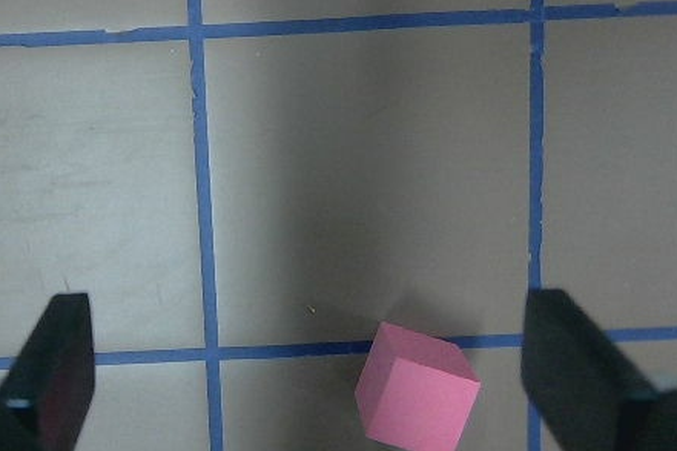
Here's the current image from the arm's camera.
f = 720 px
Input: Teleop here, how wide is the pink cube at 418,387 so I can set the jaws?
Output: 7.6 centimeters
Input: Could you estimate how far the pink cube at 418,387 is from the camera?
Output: 46.9 centimeters
